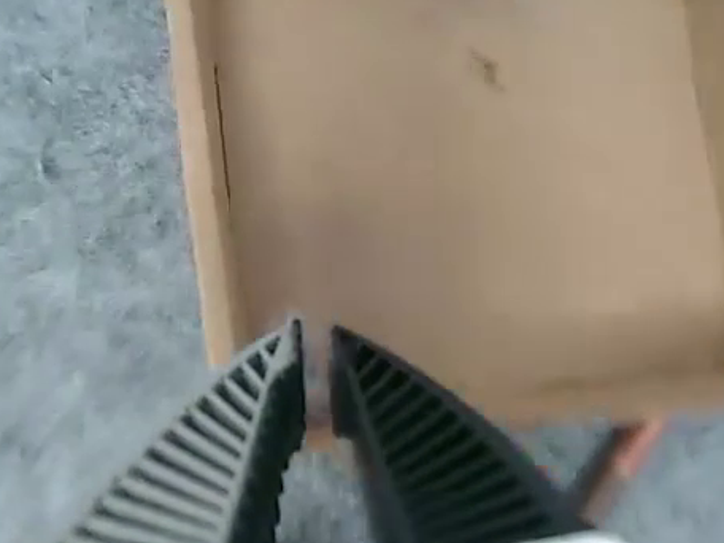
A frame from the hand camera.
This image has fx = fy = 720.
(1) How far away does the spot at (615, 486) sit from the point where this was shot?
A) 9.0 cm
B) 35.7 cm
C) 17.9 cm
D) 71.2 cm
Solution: C
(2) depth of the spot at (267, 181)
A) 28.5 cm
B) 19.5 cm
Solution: B
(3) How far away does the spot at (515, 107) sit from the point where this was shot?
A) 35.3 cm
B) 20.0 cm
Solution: B
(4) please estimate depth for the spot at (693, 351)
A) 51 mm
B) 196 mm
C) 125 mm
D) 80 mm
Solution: B
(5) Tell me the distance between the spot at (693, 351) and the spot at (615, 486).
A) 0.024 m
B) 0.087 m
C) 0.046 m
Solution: C
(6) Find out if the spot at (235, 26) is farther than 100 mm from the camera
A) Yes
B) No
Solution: A
